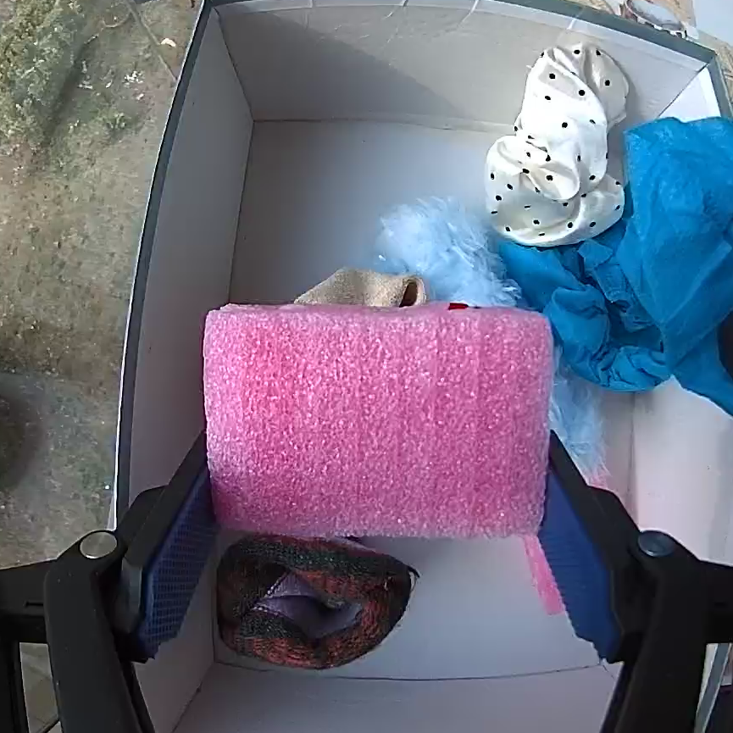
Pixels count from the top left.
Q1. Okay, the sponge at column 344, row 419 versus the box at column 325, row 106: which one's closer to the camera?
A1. sponge

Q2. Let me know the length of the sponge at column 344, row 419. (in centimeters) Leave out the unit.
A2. 6.7

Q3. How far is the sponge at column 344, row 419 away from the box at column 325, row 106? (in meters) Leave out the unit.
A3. 0.188

